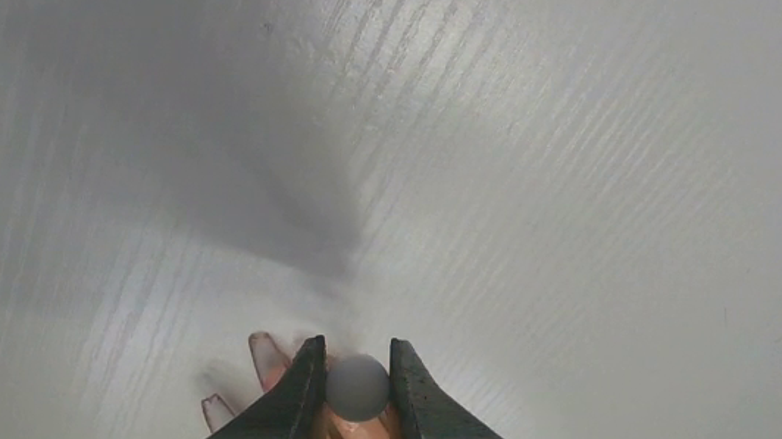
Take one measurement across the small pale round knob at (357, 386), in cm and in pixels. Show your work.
Physical size ≈ 1.5 cm
Endpoints: (357, 356), (357, 422)
Size in pixels = 422 - 356 = 66 px
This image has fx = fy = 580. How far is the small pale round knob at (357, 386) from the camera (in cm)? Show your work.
Depth = focal length · physical size / size in pixels = 580 · 1.5 / 66 = 13.2 cm
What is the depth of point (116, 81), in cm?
12.1
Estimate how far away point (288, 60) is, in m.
0.125
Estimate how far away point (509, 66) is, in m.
0.135
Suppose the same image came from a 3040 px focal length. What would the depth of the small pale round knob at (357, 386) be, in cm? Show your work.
Depth = focal length · physical size / size in pixels = 3040 · 1.5 / 66 = 69.1 cm
